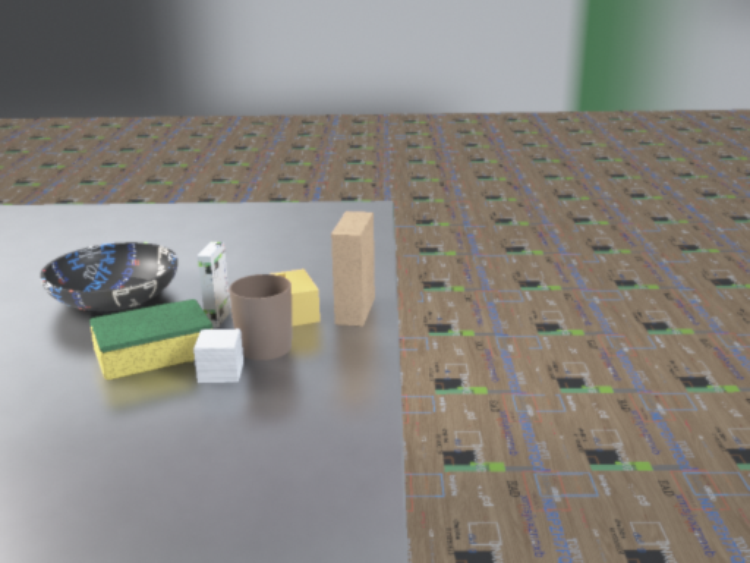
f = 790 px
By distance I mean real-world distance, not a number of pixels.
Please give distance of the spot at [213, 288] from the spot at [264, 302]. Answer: 9.3 centimetres
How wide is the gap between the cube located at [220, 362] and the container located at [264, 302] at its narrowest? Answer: 0.6 centimetres
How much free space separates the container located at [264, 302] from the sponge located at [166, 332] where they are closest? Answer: 1.9 centimetres
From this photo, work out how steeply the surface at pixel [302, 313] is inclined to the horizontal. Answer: 90°
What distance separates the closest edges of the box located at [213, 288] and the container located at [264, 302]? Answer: 3.8 centimetres
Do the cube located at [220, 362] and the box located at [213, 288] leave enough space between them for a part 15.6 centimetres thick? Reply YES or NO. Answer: NO
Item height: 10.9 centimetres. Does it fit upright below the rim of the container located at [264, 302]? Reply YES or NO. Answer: NO
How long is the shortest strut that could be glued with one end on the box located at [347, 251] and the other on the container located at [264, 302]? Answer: 5.1 centimetres
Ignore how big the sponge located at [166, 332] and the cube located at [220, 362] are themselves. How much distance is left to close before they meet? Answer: 0.9 centimetres
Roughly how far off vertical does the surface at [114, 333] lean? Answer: 90°
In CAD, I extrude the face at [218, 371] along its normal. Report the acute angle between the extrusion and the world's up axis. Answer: 90°
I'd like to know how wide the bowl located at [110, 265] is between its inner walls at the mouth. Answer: 13.5 centimetres
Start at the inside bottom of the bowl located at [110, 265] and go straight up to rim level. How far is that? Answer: 3.2 centimetres
